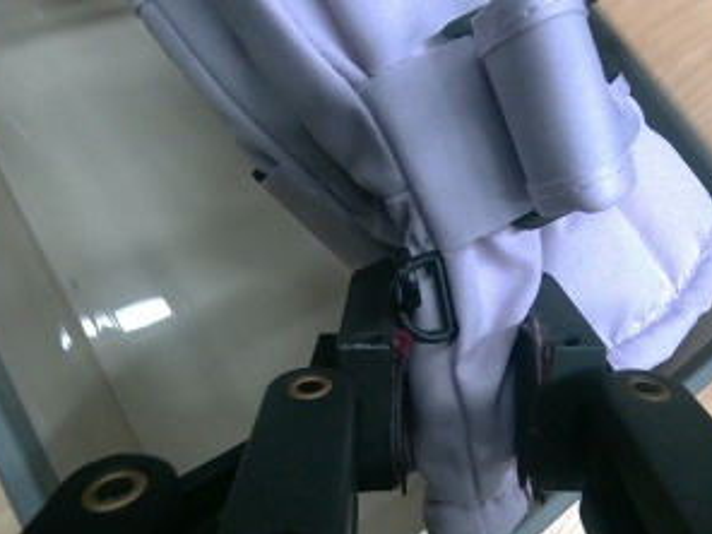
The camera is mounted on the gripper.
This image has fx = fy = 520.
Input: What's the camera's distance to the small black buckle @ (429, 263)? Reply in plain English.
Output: Depth: 8.5 cm.
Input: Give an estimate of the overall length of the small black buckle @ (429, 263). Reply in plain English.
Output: Around 1.4 cm, longest side.
